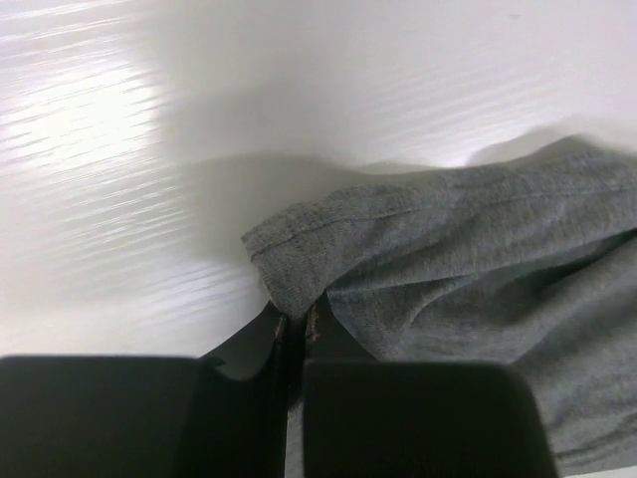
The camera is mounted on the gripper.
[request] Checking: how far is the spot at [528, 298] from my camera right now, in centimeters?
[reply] 16.9 centimeters
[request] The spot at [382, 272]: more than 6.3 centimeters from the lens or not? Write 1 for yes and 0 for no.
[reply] 1
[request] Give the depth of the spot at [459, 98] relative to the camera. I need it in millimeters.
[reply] 139 millimeters
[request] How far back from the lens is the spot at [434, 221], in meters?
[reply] 0.145 meters
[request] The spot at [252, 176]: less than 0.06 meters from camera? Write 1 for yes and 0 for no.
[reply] 0
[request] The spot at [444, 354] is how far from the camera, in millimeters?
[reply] 169 millimeters
